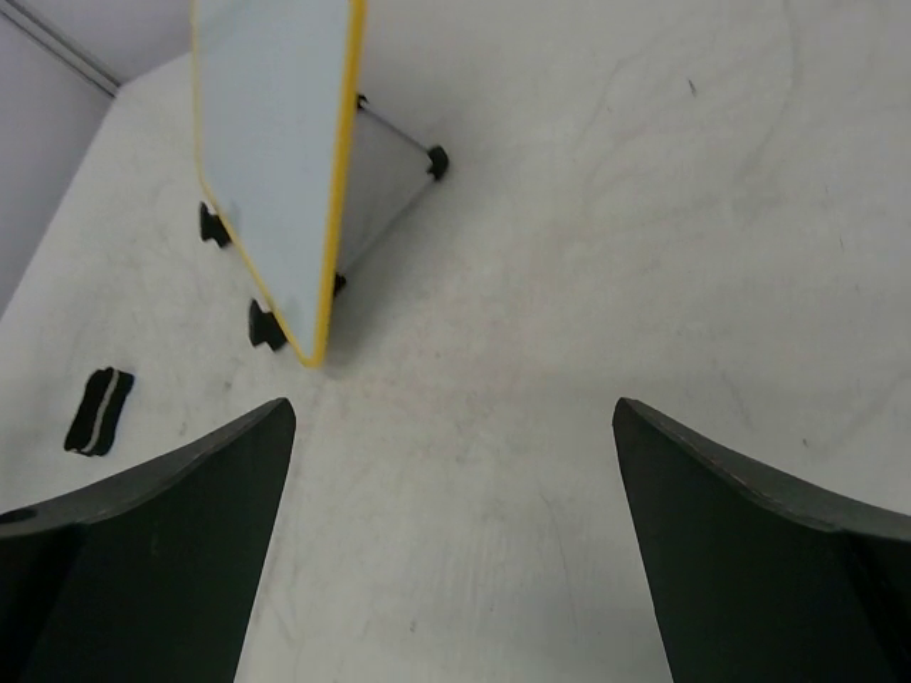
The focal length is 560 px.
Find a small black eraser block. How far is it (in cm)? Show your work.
Position in the image: (90, 437)
Endpoints: (84, 455), (114, 369)
Size in the image = √((114 − 84)² + (455 − 369)²) = 91 px
Real size ≈ 7.2 cm
Depth = focal length × real size / size in the image = 560 × 7.2 / 91 = 44.3 cm
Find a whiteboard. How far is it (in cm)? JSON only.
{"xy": [274, 60], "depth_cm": 29.9}
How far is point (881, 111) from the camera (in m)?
0.240
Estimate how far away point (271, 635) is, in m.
0.292
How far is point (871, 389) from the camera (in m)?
0.200
